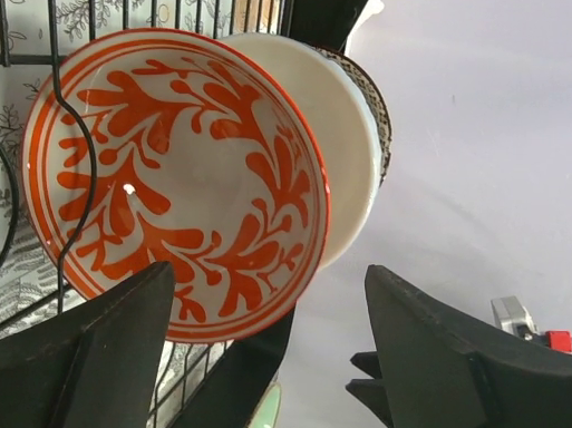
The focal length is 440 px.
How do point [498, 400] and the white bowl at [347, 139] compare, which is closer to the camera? point [498, 400]
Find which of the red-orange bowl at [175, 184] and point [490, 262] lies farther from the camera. point [490, 262]
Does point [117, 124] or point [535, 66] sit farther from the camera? point [535, 66]
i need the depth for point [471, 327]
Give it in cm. 9.2
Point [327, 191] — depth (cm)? 14.0
